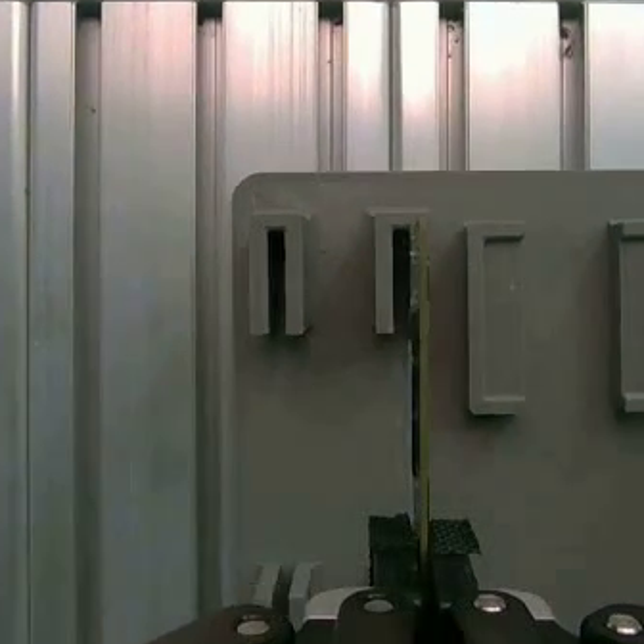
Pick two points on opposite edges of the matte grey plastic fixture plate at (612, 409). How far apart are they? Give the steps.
Physical span ~ 14.2 cm
Edge pixels: (573, 620), (582, 174)
Span in the image = sqrt((582 - 573)**2 + (620 - 174)**2) = 446 px
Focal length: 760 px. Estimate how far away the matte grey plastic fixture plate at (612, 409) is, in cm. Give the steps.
Depth = focal length * physical span / span in the image = 760 * 14.2 / 446 = 24.2 cm
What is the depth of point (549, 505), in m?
0.240
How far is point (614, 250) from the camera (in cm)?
23.6
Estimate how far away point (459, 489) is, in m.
0.239
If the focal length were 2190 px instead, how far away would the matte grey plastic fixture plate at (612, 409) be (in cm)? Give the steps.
Depth = focal length * physical span / span in the image = 2190 * 14.2 / 446 = 69.7 cm
